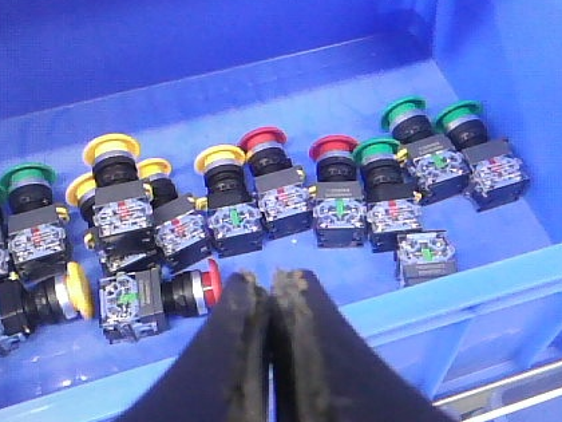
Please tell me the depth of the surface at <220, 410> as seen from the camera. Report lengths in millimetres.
71mm
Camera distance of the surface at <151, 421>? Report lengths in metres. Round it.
0.07m
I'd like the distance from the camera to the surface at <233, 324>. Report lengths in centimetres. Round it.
9cm
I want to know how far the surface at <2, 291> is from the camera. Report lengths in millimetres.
411mm
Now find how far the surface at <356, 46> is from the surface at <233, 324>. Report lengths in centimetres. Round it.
51cm
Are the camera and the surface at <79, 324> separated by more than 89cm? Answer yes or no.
no
